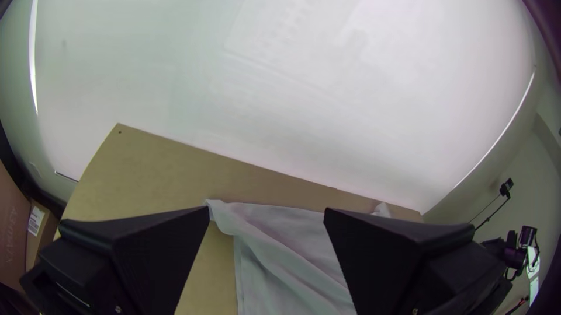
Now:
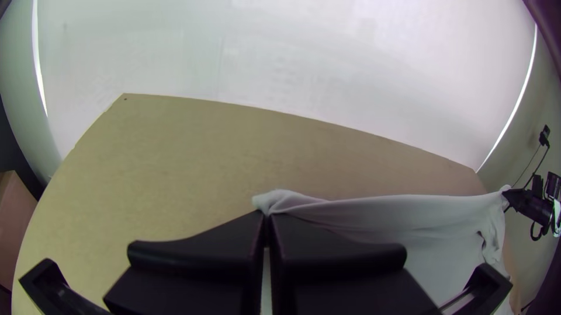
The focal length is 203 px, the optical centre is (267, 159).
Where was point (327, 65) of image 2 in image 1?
[294, 133]
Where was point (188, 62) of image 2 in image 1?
[178, 113]
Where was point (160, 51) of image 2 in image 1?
[155, 98]
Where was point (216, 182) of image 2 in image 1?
hidden
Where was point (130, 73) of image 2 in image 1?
[125, 108]
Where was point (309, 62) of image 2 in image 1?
[279, 129]
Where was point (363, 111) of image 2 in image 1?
[317, 166]
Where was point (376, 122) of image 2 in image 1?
[328, 175]
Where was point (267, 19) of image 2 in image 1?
[251, 91]
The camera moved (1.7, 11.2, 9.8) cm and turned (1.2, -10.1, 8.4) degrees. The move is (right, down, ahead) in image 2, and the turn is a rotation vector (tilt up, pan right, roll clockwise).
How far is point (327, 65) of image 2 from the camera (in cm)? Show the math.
Same point in image 1: (294, 133)
Lens distortion: too large to triangulate
Depth by eye ≈ 33.8 cm
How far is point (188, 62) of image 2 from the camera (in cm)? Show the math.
Same point in image 1: (178, 113)
Lens distortion: too large to triangulate
Depth by eye ≈ 31.6 cm
